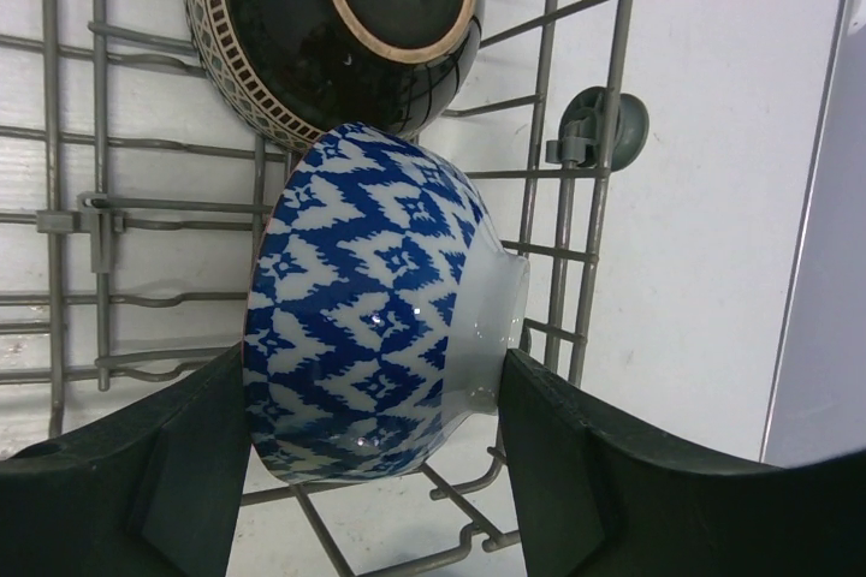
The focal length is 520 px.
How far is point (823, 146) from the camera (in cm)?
44.9
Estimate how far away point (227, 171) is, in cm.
20.9
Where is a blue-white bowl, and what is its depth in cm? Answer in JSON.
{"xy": [385, 313], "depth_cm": 11.8}
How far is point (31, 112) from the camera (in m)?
0.18
